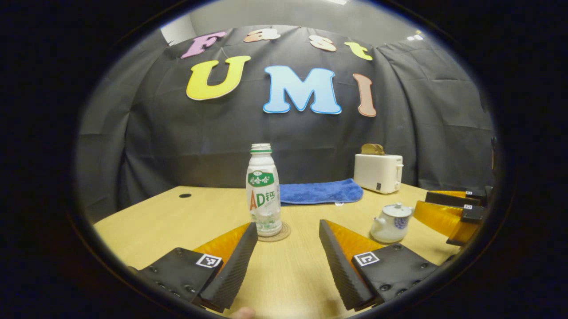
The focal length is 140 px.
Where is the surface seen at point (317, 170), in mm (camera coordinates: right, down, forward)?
(142, 44, 614)

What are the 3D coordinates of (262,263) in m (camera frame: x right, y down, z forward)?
(-0.038, 0.194, 0.177)

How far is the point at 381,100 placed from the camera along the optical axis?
2.047 ft

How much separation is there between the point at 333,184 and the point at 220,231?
0.45 metres

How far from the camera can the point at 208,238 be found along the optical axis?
0.23 meters

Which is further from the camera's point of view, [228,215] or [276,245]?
[228,215]

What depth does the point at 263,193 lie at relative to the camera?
9.69 inches

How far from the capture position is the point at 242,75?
1.811ft

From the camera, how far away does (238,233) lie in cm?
11.6

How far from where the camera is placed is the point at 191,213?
1.117 ft

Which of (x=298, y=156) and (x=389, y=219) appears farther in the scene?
(x=298, y=156)

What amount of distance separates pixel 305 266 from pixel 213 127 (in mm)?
646

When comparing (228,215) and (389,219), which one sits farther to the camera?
(228,215)

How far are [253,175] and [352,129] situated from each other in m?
0.57

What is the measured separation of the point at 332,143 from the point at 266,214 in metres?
0.48

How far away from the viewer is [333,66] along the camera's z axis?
59.3 cm

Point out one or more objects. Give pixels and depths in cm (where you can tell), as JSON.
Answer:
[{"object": "teapot", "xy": [390, 222], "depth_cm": 17.1}, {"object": "worktop", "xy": [168, 222]}, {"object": "water bottle", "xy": [263, 190]}, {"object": "round coaster", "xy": [281, 235], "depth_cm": 26.8}]

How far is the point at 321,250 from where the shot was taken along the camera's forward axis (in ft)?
0.69
